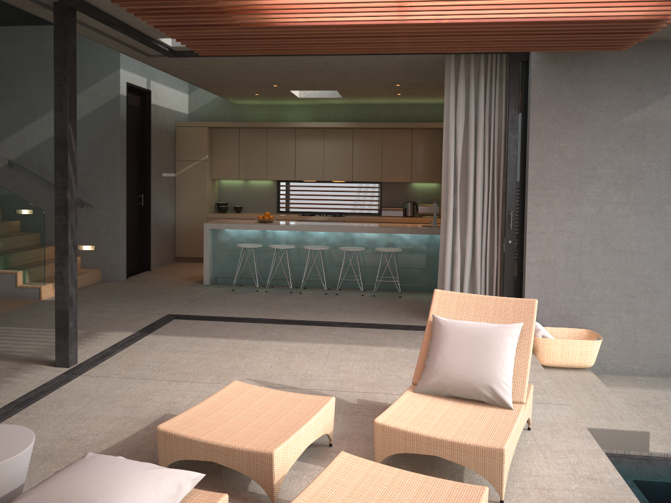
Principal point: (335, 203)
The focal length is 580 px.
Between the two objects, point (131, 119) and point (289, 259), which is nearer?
point (289, 259)

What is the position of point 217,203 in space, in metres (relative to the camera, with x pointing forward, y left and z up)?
(10.91, 2.22, -0.01)

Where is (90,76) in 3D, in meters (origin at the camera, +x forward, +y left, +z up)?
(8.55, 3.61, 1.86)

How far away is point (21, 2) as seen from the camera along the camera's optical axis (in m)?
4.65

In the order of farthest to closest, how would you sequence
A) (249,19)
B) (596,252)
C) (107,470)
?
(596,252)
(249,19)
(107,470)

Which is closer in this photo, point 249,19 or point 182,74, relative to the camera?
point 249,19

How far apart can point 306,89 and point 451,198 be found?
366 cm

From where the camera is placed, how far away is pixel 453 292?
403cm

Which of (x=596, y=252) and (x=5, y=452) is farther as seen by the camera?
(x=596, y=252)

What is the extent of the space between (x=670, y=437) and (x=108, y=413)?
406cm

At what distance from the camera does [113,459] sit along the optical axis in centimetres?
235

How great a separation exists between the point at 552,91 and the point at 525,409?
3.37 meters

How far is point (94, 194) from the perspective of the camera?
28.3 feet

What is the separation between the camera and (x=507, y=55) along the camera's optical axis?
6.15m

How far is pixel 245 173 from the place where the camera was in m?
10.6

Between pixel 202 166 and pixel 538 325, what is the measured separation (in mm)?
6811

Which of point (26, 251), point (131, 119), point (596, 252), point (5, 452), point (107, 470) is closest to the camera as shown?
point (107, 470)

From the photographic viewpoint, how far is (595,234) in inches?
224

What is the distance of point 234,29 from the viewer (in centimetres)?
466

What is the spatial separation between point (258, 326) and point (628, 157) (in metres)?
4.11

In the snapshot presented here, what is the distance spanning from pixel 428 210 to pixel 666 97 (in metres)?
5.27

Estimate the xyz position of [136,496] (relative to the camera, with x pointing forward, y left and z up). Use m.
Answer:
(2.15, 0.74, -1.09)

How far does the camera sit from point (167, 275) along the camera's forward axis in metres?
9.20
